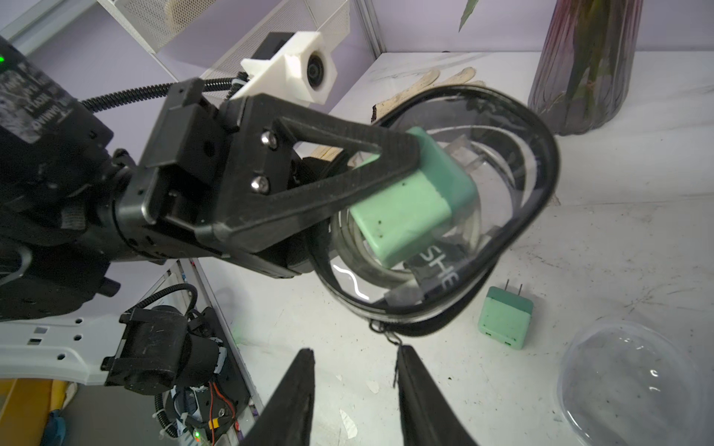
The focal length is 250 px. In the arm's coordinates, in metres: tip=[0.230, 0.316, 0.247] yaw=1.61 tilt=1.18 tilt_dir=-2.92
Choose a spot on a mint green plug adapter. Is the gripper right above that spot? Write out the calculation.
Mint green plug adapter: at (402, 217)
Where the gripper would land: (443, 407)
Offset right in the image ≈ 0.030 m (measured in the arm's xy plane; from this camera angle, the point appears left of the landing spot)
Offset up in the image ≈ 0.039 m
Image right, in the arm's axes = (cos(yaw), sin(yaw)) = (cos(1.61), sin(1.61)) = (-0.039, 0.999)
Image up, in the arm's axes = (-sin(yaw), cos(yaw)) = (-0.999, -0.039)
Move = offset right × image right + offset up × image up = 0.030 × (-0.039, 0.999) + 0.039 × (-0.999, -0.039) = (-0.040, 0.028) m
Target = tip + move = (0.230, 0.316) + (-0.040, 0.028) = (0.190, 0.344) m
Length of the move = √((-0.040)² + 0.028²) = 0.049 m
Lined up (within 0.02 m)? 0.049 ≥ 0.02, so no
